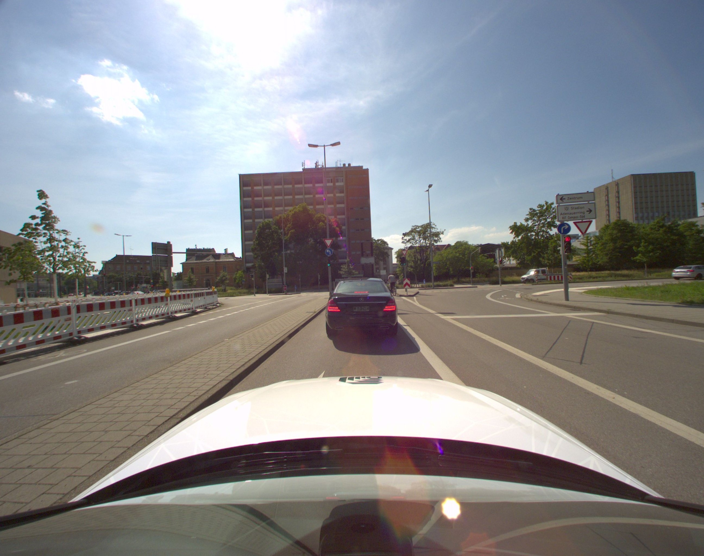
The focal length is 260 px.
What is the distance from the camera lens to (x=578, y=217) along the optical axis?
41.7 feet

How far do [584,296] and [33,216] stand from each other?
2599 centimetres

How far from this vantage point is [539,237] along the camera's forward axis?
53.4 m

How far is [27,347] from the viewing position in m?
6.49

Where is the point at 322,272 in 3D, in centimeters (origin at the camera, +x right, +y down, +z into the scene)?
(-791, -95, 6009)

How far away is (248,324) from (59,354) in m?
4.45

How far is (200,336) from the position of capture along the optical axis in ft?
24.2

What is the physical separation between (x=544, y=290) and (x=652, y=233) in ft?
207

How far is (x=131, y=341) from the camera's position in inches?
294

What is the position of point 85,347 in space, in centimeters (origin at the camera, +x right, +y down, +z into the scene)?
(-738, 189, 715)

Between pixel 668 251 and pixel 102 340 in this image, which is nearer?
pixel 102 340

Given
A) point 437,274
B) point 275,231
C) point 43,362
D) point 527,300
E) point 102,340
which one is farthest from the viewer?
point 275,231

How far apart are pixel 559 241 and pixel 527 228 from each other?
5915 millimetres

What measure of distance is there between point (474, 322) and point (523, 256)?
169 feet

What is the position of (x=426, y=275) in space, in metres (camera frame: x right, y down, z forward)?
(18.30, -0.17, 68.90)

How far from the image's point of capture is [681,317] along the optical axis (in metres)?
7.77

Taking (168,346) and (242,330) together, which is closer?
(168,346)

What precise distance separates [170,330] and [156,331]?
61 centimetres

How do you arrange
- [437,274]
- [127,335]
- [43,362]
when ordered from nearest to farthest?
[43,362]
[127,335]
[437,274]

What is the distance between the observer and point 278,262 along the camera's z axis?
56.2m

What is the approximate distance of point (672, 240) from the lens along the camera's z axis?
56.6m

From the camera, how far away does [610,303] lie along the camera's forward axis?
11018 millimetres
